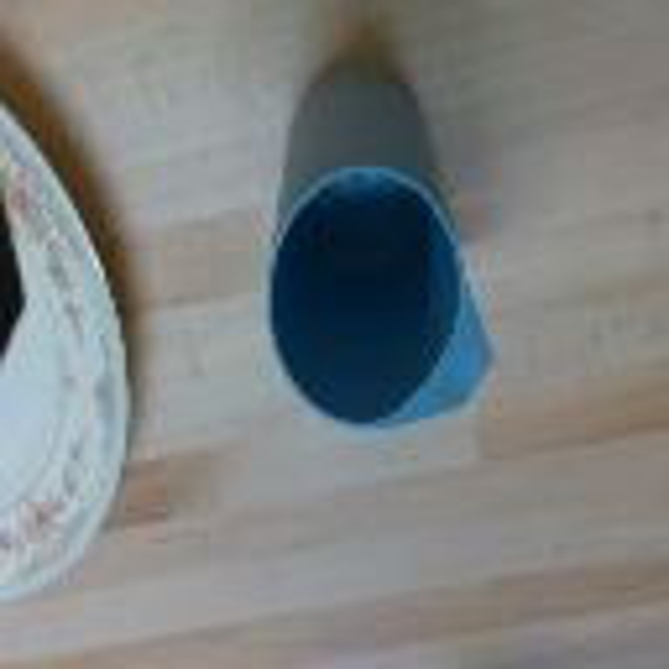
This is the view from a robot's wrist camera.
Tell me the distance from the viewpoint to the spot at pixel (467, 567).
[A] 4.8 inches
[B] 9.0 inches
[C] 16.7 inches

[C] 16.7 inches

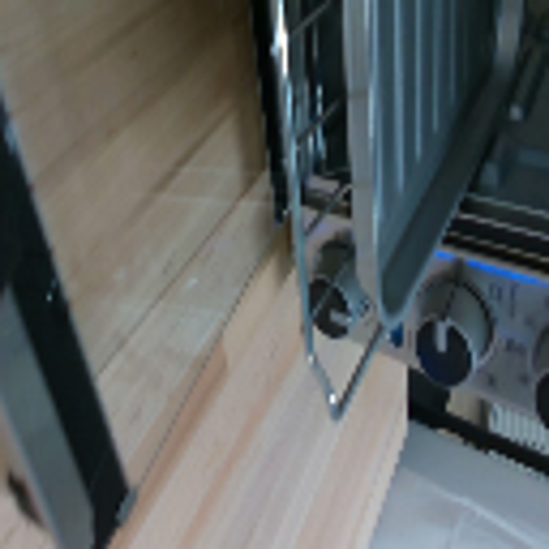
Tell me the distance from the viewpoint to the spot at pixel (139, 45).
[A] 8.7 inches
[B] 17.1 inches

[A] 8.7 inches

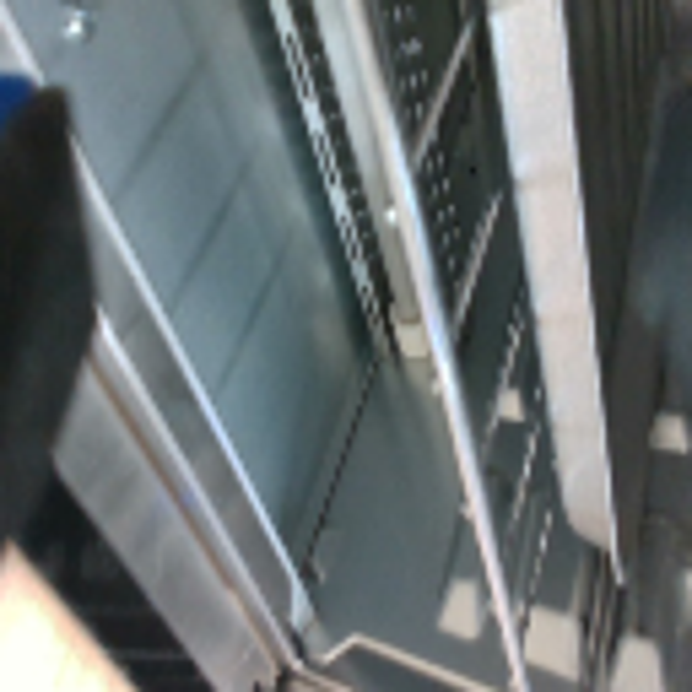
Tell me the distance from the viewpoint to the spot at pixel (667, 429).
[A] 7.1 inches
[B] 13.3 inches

[A] 7.1 inches

